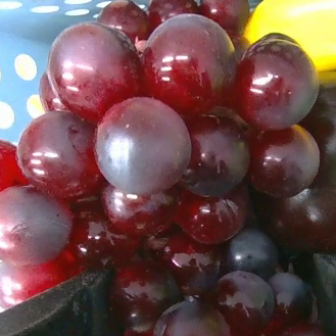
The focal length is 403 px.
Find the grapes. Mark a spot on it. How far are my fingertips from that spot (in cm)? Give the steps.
Where the fingertips would meet: at (223, 254), depth ≈ 15.0 cm
Grapes: at (170, 155), depth ≈ 8.5 cm
Ahead = object depth - fingertip depth = 8.5 - 15.0 = -6.5 cm
Right of the fingertips ≈ -1.1 cm
Down from the fingertips ≈ -2.8 cm
Distance = √(ahead² + right² + down²) = √((-6.5)² + (-1.1)² + (-2.8)²) = 7.2 cm
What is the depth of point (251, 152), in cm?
10.4
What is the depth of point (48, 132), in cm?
9.1
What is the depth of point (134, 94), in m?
0.093
